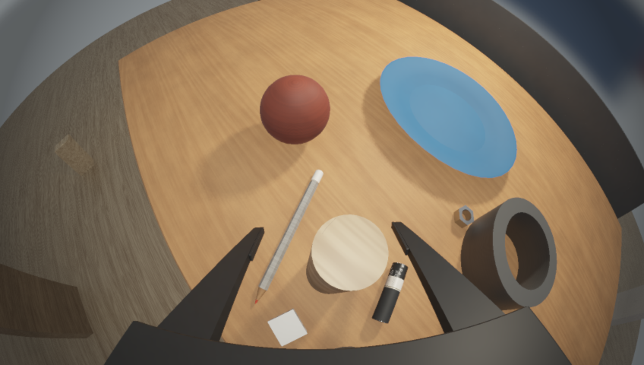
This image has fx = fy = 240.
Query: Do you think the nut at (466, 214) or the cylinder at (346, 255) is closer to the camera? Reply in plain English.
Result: The cylinder.
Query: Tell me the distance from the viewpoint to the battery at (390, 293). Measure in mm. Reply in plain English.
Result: Estimated at 168 millimetres.
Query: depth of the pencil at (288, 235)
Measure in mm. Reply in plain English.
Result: That's 189 millimetres.
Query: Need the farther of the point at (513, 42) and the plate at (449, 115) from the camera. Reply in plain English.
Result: The point at (513, 42) is the more distant one.
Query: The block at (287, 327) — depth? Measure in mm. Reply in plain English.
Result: Its depth is about 144 millimetres.
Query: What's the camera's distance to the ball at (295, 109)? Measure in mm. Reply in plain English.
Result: Close to 187 millimetres.
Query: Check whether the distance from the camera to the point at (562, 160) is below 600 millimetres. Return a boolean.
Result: true
